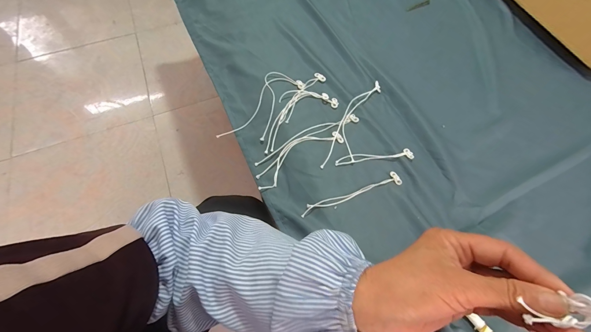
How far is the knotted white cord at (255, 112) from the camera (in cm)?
46.5
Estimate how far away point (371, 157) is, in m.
0.43
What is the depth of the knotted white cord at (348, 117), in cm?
46.0
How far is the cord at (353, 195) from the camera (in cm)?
39.7
